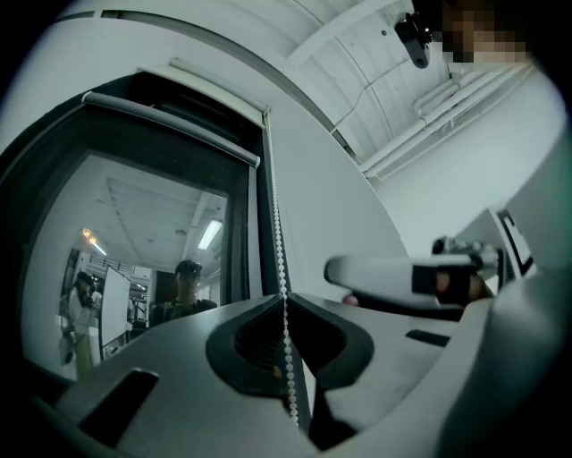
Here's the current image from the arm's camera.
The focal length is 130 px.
> How far from the camera would you say point x=165, y=178 is in millimeters? Just the number.
267
> What's nearer the camera in this picture, point x=238, y=151 or point x=307, y=268?
point x=307, y=268
> For my depth test, please say which of point x=196, y=248 and point x=267, y=208 is the farther object.
point x=267, y=208
> What's the distance to point x=238, y=253 from the camera position in millimeters? Just the number.
318
> Depth estimate for point x=215, y=264, please. Use millimeters. Just the number.
283
> What's the as-the-crow-flies distance from point x=307, y=268 to point x=196, y=248 in millimeters? Just the number.
253
> Find the real distance, not the image one, between point x=238, y=253 and point x=165, y=178. Use millimeters. Just the number.
273
